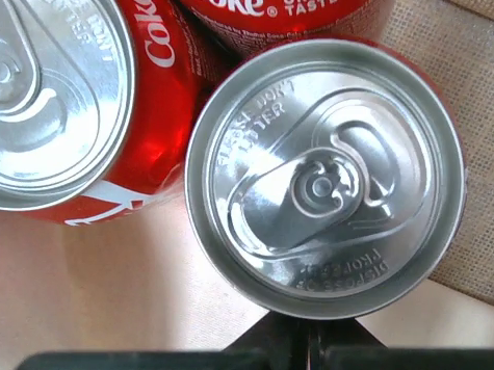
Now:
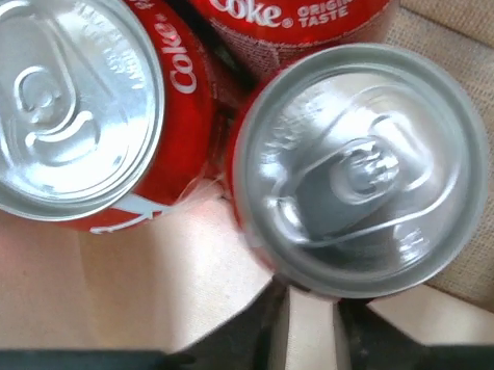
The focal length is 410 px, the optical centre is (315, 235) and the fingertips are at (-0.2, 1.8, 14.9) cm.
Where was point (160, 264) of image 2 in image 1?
[153, 259]
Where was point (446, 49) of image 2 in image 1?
[458, 29]
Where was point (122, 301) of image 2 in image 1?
[115, 299]
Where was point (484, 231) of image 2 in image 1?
out of view
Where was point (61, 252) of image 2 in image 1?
[40, 245]
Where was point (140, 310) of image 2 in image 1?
[135, 308]
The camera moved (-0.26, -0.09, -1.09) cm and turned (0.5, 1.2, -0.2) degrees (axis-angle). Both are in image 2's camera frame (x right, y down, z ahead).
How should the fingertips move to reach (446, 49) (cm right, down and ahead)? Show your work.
In image 1: (458, 29)
Lens distortion: small
Without the rotation = (458, 29) rotated by (-0.5, -1.2, 0.2) degrees = (449, 35)
Disparity in y = 35 − 49 = -14 px
Pixels from centre = 35 − 235 = -200 px
Depth = (focal length × move down − pixels from centre × move ahead) ÷ disparity = (410 × (-0.09) − (-200) × (-1.09)) ÷ (-14) = (-36.9 − 218) ÷ (-14) = -254.9 ÷ (-14) = 18.2 cm
Right of the camera ≈ 5.9 cm
Down from the camera ≈ -8.4 cm
From the fingertips = (right, down, depth) − fingertips = (5.9, -8.4, 18.2) − (-0.2, 1.8, 14.9) = (6.1, -10.2, 3.3) cm
Between the fingers? no
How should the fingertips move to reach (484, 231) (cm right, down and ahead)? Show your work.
In image 1: out of view, so can't triangulate
Depth ≈ 20.1 cm
Right of the camera = (x − centre x) × depth ÷ focal length = (484 − 315) × 20.1 ÷ 410 = 8.3 cm
Down from the camera = (y − centre y) × depth ÷ focal length = (231 − 235) × 20.1 ÷ 410 = -0.2 cm
From the fingertips = (right, down, depth) − fingertips = (8.3, -0.2, 20.1) − (-0.2, 1.8, 14.9) = (8.5, -2.0, 5.2) cm
Between the fingers? no
